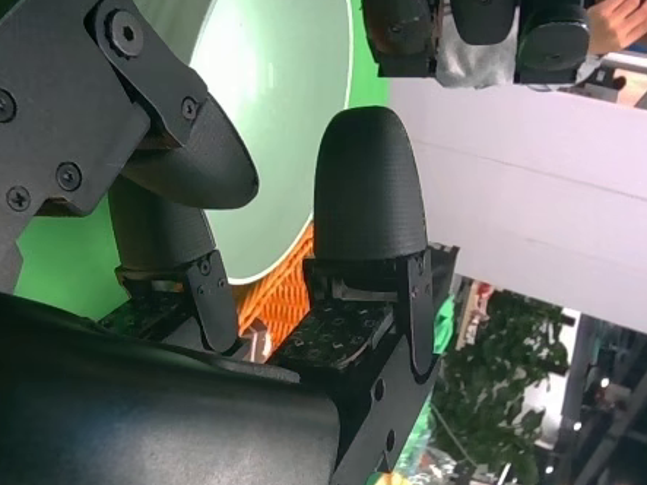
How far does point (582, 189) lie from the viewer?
2.305 meters

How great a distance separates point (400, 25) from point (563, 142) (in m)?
2.212

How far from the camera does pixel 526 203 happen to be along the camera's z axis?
246.6 centimetres

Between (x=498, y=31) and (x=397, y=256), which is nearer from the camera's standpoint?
(x=397, y=256)

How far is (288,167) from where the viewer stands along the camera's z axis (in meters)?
0.420

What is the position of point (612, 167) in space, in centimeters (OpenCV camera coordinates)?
(113.8, -29.6, 219.7)

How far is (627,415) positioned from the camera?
5342 mm

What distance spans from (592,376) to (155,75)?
6303 mm

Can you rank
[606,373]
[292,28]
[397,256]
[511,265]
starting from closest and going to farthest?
[397,256] → [292,28] → [511,265] → [606,373]

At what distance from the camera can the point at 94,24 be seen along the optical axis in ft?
0.250

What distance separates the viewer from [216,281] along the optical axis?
0.428ft

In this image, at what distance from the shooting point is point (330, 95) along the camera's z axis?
0.423m

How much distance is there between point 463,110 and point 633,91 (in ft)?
2.330

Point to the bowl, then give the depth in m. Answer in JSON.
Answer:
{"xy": [272, 85], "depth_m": 0.425}

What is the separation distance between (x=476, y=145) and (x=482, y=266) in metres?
0.656

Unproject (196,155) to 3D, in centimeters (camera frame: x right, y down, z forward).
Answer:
(-2.1, -1.4, 9.4)

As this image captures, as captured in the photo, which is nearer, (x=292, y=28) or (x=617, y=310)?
(x=292, y=28)

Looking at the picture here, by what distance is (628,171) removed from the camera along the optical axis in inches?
85.67
